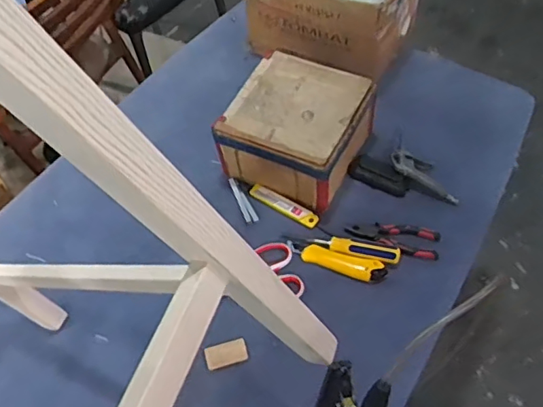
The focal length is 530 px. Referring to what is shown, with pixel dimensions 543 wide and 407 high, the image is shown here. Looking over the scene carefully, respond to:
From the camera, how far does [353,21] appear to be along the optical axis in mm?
963

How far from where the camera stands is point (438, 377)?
4.826ft

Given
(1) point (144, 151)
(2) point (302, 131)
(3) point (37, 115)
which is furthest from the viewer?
(2) point (302, 131)

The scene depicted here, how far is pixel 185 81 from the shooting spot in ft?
3.902

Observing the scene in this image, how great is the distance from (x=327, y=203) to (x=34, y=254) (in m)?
0.519

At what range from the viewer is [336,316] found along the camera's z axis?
2.676 feet

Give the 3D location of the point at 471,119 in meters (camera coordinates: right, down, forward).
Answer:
(0.401, -0.167, 1.047)

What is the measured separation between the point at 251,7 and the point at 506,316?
115.2 cm

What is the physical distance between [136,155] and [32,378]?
59.2 cm

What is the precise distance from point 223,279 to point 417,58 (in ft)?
2.668

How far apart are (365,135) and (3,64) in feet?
2.415

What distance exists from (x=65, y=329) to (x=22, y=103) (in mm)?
603

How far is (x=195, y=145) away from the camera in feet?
3.507

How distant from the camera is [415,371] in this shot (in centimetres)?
74.1

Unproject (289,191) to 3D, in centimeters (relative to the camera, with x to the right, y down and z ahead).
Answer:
(3.2, -2.0, 92.7)

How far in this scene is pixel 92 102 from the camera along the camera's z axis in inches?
13.34

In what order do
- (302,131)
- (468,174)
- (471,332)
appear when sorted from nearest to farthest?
1. (302,131)
2. (468,174)
3. (471,332)

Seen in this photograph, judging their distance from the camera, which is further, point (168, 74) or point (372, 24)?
point (168, 74)

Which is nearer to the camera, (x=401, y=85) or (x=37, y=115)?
(x=37, y=115)

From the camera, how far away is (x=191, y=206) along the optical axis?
403mm

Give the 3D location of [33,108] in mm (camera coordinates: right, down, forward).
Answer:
(-143, -57, 321)

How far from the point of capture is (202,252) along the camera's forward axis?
0.413 metres

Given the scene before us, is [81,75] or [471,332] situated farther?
[471,332]
